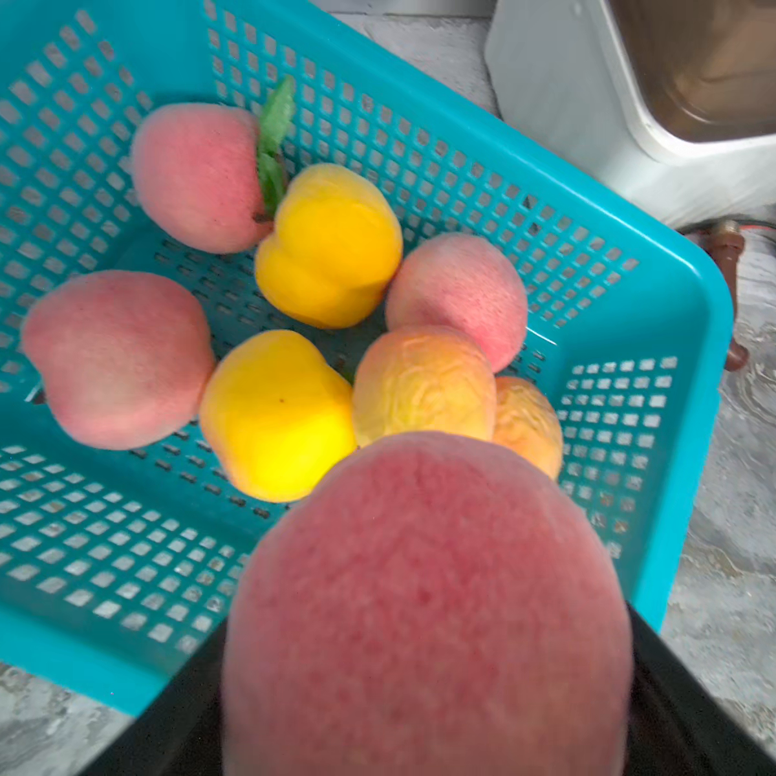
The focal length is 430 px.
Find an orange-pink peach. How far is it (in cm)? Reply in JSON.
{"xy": [429, 642], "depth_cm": 5.6}
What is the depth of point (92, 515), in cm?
20.0
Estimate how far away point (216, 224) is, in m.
0.224
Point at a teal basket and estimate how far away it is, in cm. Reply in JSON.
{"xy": [63, 553], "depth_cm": 17.3}
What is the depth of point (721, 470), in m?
0.324
